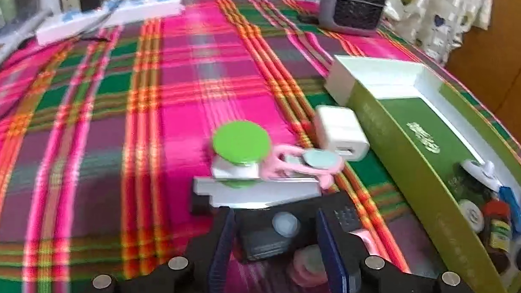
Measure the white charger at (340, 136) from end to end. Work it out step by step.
Actual span ≈ 4.8 cm
Opposite edges: (325, 105), (352, 161)
Span in the image = √((352 - 325)² + (161 - 105)²) = 62 px
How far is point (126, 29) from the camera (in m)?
0.305
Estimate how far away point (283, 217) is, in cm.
11.9
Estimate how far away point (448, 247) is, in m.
0.134
